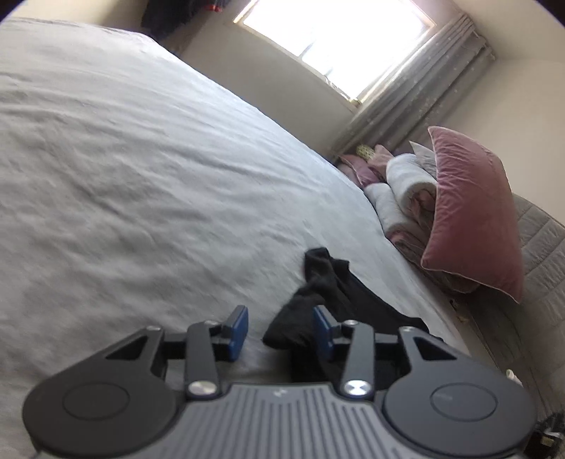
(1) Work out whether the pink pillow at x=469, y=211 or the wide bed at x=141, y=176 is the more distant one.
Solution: The pink pillow.
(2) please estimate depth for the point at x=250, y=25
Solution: 168.4 cm.
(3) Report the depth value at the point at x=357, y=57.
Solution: 185.3 cm.
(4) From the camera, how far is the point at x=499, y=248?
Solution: 58.2 cm.
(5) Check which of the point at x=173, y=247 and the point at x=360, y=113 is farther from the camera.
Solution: The point at x=360, y=113.
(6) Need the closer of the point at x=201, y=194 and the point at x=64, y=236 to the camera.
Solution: The point at x=64, y=236.
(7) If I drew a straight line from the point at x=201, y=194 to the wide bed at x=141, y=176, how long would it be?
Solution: 6.6 cm.
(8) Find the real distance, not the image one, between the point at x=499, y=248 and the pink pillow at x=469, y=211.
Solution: 14.8 cm.
